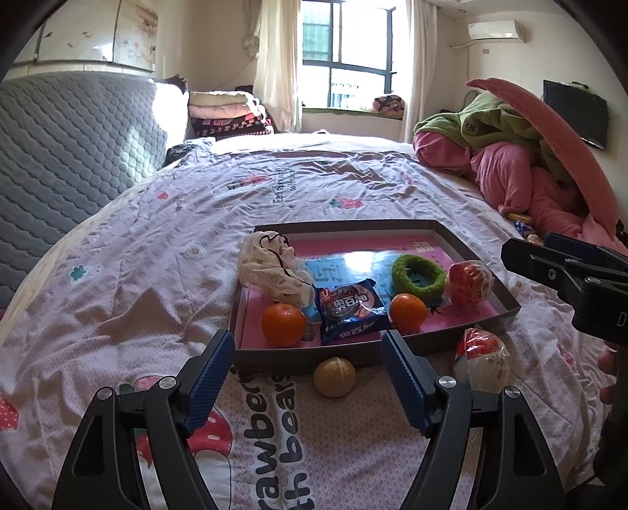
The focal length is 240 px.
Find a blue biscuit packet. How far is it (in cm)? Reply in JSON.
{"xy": [349, 310], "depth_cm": 21.5}
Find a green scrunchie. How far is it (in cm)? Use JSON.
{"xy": [430, 270], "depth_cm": 27.9}
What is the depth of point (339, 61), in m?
2.47
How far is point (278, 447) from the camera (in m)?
0.14
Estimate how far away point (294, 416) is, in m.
0.16
